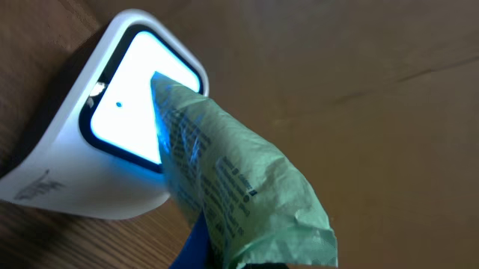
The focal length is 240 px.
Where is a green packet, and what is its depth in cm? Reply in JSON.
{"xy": [239, 195], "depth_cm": 7.2}
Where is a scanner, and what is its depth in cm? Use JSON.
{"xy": [60, 172], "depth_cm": 12.5}
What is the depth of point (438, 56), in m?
0.201
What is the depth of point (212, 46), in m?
0.239
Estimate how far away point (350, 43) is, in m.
0.210
